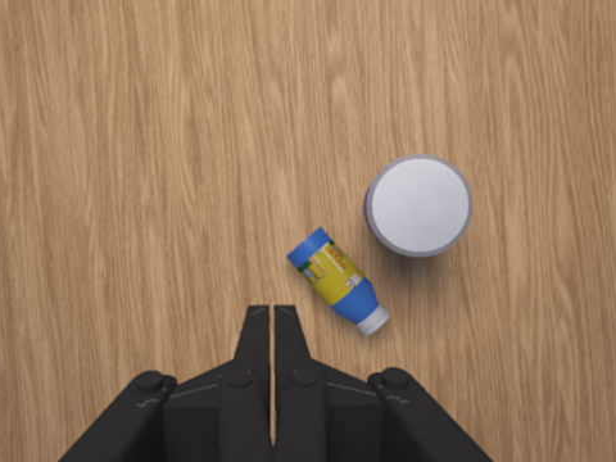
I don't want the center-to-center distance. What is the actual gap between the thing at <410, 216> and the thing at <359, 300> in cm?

3.0 cm

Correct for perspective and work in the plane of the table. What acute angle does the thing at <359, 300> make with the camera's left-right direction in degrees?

48°

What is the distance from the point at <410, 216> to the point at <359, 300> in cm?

10.6 cm

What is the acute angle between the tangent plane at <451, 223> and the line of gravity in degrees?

90°

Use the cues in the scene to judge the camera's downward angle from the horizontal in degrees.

85°

